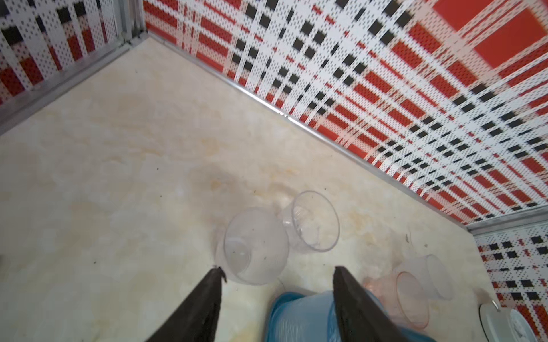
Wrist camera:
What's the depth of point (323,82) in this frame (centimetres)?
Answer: 47 centimetres
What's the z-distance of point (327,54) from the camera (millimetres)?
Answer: 419 millimetres
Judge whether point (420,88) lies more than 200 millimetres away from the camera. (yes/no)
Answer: yes
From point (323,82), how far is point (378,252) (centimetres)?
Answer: 39 centimetres
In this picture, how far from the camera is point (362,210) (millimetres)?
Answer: 471 millimetres
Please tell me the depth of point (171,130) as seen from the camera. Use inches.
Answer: 13 inches
